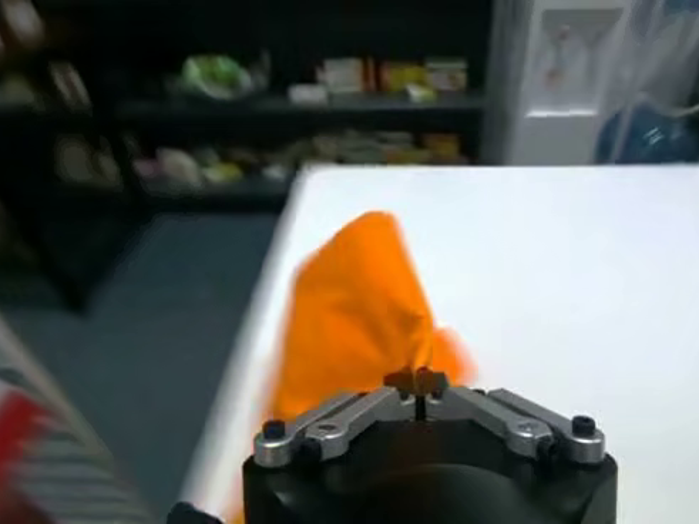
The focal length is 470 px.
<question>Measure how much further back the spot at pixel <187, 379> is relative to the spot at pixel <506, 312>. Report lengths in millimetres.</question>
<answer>984 mm</answer>
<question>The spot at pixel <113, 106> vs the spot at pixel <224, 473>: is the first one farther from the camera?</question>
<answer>yes</answer>
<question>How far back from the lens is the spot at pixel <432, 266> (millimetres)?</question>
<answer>465 mm</answer>
